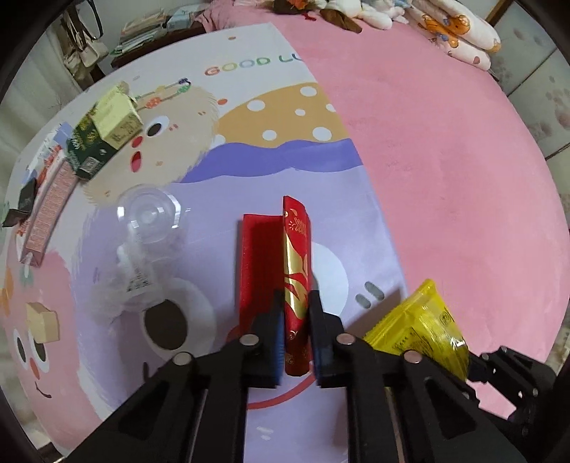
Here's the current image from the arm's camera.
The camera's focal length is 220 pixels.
Guess how far the spot at (x=374, y=291) is from the lens.
=> ~0.158 meters
For this image, determine the depth of the spot at (x=445, y=104).
=> ~0.438 meters
Relative to the camera, is the spot at (x=333, y=130) farther off than the spot at (x=389, y=72)? Yes or no?
=> no
Out of the spot at (x=300, y=98) and the spot at (x=281, y=329), which one is the farther away?
=> the spot at (x=300, y=98)
Give me the depth of the spot at (x=321, y=141).
=> ~0.180 meters
Any idea how far the spot at (x=445, y=104) is from the spot at (x=374, y=291)?
=> ~0.664 meters
